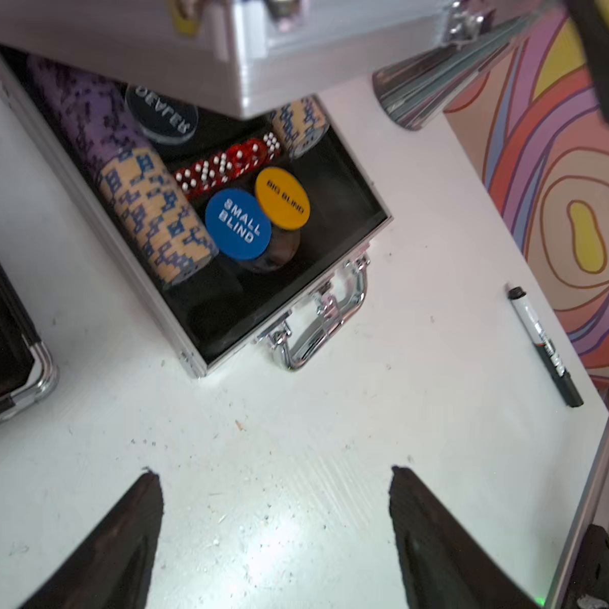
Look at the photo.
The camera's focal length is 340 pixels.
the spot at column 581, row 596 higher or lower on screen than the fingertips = lower
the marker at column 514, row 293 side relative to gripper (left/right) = right
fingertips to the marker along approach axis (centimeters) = 28.7
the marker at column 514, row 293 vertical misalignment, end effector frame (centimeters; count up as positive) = -8.1
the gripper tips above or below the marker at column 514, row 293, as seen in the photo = below
